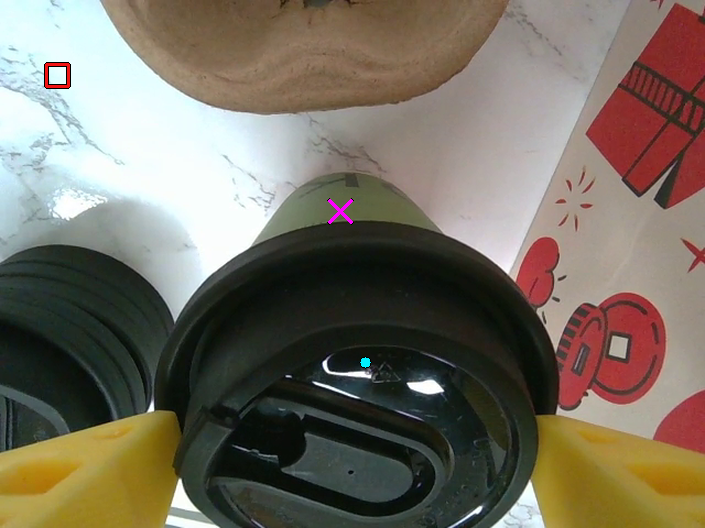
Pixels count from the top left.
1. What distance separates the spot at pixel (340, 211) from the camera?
Approx. 0.108m.
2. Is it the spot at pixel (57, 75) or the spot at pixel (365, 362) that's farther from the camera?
The spot at pixel (57, 75).
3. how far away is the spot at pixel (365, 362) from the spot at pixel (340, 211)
Approx. 0.045m.
